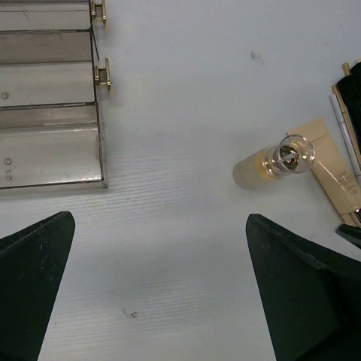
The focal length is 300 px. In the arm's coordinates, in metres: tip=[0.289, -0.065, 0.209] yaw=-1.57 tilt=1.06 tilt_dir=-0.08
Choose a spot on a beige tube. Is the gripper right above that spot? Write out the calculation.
Beige tube: pixel (338, 170)
Where the gripper would land: (142, 227)
Gap right in the picture ≈ 0.234 m
Gap up in the picture ≈ 0.067 m
Picture right, in the arm's axes = (cos(yaw), sin(yaw)) = (cos(-1.57), sin(-1.57)) = (0.001, -1.000)
Picture up, in the arm's axes = (-sin(yaw), cos(yaw)) = (1.000, 0.001)
Move = gap right × picture right + gap up × picture up = 0.234 × (0.001, -1.000) + 0.067 × (1.000, 0.001) = (0.067, -0.234) m
Target = tip + move = (0.289, -0.065) + (0.067, -0.234) = (0.356, -0.299) m
Length of the move = √(0.067² + (-0.234)²) = 0.243 m
Lined up (within 0.02 m)? 0.243 ≥ 0.02, so no
